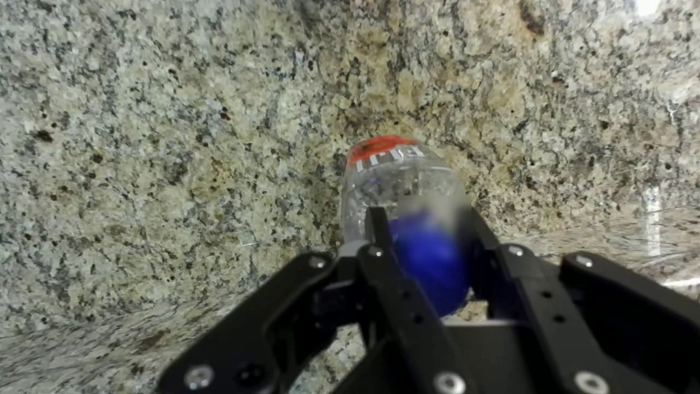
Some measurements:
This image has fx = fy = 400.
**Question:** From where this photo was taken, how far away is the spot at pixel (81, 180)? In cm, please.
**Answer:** Around 31.8 centimeters

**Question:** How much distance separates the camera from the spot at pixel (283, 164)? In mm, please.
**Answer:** Around 318 millimeters

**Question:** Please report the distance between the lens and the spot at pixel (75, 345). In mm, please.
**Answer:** Around 305 millimeters

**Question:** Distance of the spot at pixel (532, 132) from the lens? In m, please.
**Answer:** Around 0.315 meters

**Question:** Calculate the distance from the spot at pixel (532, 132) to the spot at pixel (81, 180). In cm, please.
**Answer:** Around 35.9 centimeters

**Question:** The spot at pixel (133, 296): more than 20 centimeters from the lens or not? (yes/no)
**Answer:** Yes

